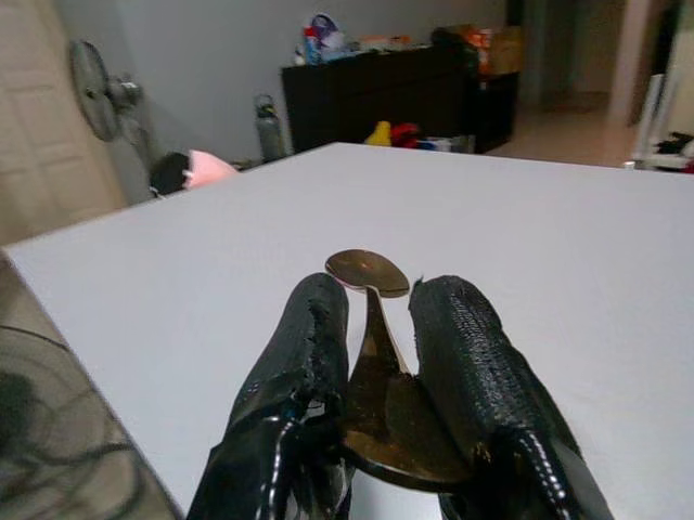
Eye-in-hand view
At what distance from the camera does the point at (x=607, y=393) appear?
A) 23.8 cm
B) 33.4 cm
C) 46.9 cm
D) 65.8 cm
A) 23.8 cm
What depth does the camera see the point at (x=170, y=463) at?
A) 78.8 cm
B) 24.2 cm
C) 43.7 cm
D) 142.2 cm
B) 24.2 cm
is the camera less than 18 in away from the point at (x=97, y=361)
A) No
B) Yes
B) Yes
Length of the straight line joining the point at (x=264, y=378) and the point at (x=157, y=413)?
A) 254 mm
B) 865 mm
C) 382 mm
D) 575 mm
A) 254 mm
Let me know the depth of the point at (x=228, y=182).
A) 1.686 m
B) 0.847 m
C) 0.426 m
B) 0.847 m
